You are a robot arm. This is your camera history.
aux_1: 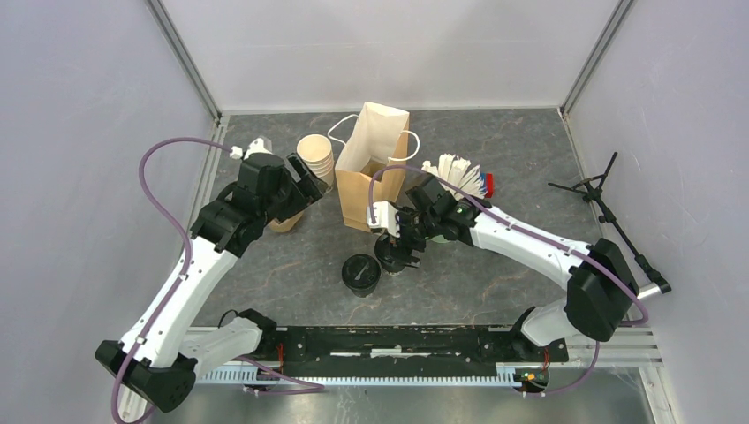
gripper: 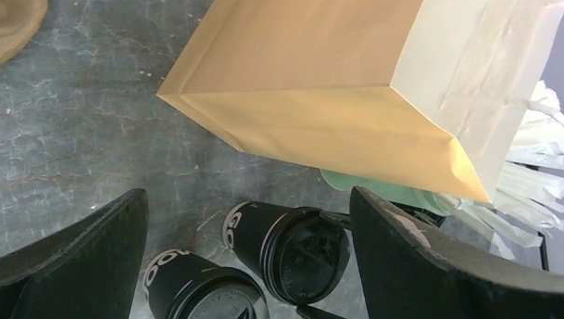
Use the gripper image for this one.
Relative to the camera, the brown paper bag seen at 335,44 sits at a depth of 20.1 cm.
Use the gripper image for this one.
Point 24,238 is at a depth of 32.2 cm.
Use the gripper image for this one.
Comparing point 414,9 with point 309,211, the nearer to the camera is point 414,9.
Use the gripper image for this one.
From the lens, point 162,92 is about 36.5 cm away.
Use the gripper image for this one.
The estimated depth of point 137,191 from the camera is 13.6 cm.
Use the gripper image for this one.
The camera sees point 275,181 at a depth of 47.2 cm.
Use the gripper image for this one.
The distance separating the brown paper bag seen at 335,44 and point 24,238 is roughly 29.9 cm.
